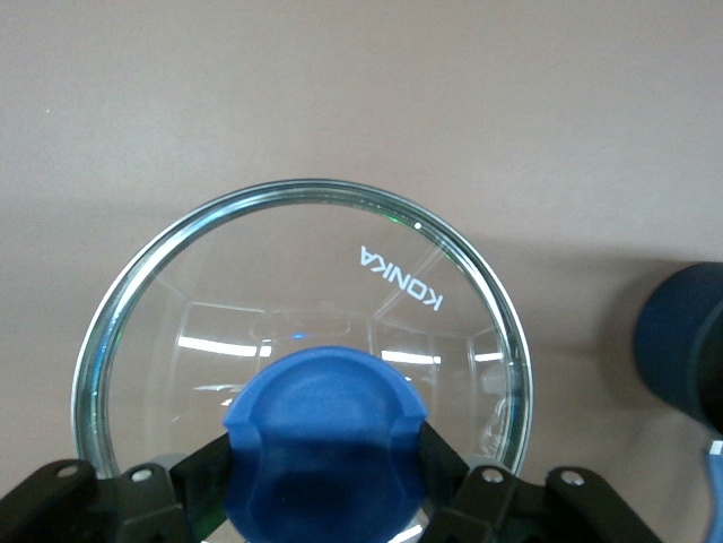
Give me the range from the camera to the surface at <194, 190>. roughly 39.2 centimeters
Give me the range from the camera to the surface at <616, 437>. roughly 46.8 centimeters
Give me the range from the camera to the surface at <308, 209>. roughly 36.6 centimeters
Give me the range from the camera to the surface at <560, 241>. roughly 42.9 centimeters
